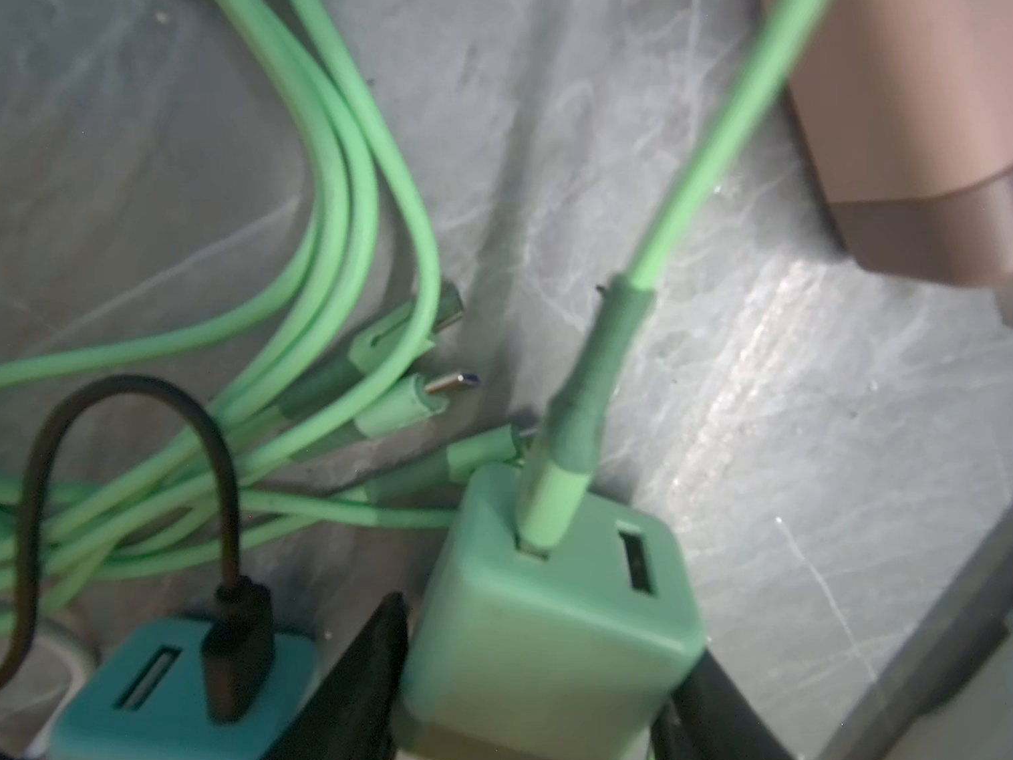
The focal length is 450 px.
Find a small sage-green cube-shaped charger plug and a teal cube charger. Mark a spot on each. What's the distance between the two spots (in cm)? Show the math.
Small sage-green cube-shaped charger plug: at (552, 653), depth ≈ 6.4 cm
Teal cube charger: at (134, 722), depth ≈ 8.0 cm
Offset across the image ≈ 7.6 cm
Depth offset = 8.0 - 6.4 = 1.6 cm
Straight-line distance = √(offset across the image² + depth offset²) = √(7.6² + 1.6²) = 7.8 cm
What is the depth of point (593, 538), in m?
0.073
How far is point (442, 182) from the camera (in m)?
0.076
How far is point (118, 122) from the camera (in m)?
0.074
